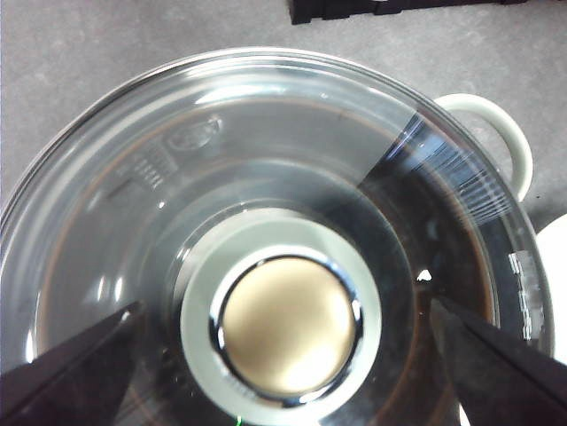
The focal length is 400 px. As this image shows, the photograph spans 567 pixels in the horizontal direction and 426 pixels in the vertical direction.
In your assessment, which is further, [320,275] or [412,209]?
[412,209]

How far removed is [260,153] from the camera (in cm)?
24.1

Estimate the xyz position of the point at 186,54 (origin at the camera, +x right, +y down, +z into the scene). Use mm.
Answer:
(-90, -131, 337)

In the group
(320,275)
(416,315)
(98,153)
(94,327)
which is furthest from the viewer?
(416,315)

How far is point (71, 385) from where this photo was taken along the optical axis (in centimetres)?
7.7

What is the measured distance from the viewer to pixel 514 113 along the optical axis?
353mm

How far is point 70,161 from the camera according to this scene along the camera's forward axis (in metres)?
0.174

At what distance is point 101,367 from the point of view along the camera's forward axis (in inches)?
3.41

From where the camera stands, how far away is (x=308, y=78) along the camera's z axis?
0.193 metres

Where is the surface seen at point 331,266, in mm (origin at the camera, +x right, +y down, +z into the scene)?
(11, 17, 122)

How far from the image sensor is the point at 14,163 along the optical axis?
312mm

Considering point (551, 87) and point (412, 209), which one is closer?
point (412, 209)

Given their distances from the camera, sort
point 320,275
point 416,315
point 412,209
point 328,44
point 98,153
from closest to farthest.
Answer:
point 320,275 < point 98,153 < point 412,209 < point 416,315 < point 328,44

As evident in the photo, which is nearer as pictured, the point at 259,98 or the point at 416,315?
the point at 259,98

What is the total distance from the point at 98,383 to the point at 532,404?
0.087m

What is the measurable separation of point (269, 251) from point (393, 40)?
0.974 feet

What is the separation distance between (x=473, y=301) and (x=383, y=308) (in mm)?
74

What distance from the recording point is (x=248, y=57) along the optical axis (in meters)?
0.186

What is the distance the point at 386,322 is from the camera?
27.1 centimetres

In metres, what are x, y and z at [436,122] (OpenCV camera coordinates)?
(0.067, -0.043, 0.192)

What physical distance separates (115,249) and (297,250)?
134mm

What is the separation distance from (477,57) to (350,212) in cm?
20.3
